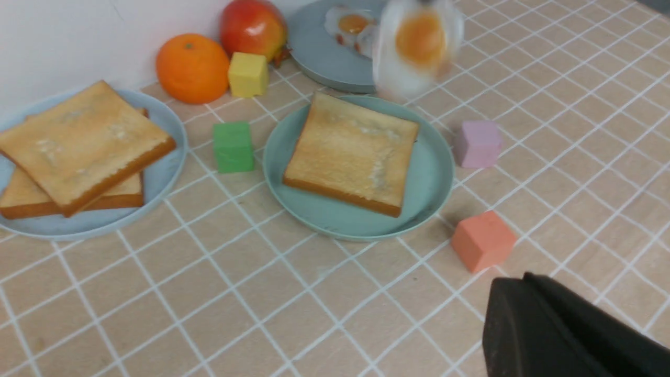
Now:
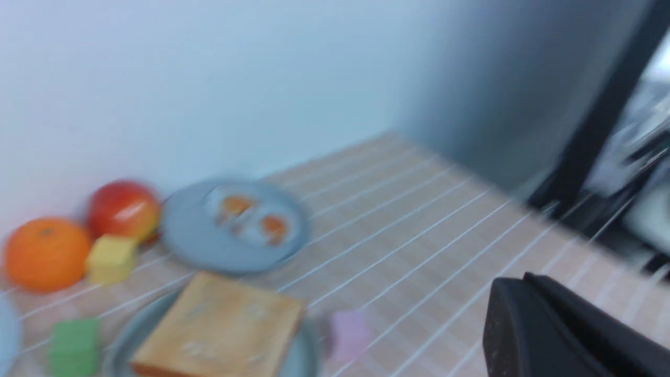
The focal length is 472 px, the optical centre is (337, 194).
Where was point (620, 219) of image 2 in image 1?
out of view
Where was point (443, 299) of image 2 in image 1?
[579, 114]
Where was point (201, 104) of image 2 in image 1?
out of view
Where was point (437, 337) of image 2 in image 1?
[572, 150]
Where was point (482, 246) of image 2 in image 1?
[629, 59]
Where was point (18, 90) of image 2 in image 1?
out of view
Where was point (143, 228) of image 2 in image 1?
[272, 45]
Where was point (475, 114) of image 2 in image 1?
out of view
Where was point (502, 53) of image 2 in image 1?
out of view
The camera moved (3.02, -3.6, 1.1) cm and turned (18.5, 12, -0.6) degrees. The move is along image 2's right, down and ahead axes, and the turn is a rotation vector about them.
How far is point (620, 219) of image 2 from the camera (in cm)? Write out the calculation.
Match in image 1: out of view, so can't triangulate
Depth ≈ 109.7 cm
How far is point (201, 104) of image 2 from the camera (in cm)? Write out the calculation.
Match in image 1: out of view, so can't triangulate
Depth ≈ 58.8 cm
